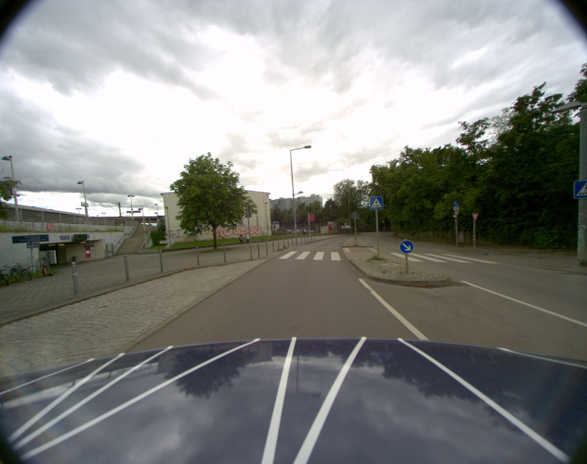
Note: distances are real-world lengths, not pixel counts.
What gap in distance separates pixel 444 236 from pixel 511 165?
8795 mm

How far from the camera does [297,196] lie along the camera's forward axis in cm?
2181

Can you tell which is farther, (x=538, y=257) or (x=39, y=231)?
(x=39, y=231)

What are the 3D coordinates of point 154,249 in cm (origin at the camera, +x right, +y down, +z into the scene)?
(-1949, 212, 2859)

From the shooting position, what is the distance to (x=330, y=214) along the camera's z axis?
233 feet

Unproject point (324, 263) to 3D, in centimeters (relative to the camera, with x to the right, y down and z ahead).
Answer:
(161, 158, 1129)

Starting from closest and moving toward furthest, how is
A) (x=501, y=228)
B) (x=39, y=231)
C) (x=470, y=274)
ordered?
1. (x=470, y=274)
2. (x=501, y=228)
3. (x=39, y=231)

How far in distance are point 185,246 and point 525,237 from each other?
35.0m

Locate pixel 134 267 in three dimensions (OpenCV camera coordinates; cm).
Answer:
(-1131, 238, 1456)

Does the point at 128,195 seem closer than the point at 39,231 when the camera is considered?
No

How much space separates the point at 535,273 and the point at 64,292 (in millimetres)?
17050

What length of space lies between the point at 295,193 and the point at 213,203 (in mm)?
10195

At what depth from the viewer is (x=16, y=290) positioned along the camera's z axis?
9454mm

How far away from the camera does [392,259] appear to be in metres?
12.1

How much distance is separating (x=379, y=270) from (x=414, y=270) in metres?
1.30

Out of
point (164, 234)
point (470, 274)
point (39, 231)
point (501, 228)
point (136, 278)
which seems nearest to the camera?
point (470, 274)

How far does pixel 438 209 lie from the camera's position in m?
17.9

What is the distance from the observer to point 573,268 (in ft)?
25.5

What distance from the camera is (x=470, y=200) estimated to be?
1542 cm

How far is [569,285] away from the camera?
19.7 feet

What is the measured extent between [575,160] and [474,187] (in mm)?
8653

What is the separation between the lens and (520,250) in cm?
1322

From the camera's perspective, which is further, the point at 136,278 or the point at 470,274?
the point at 136,278
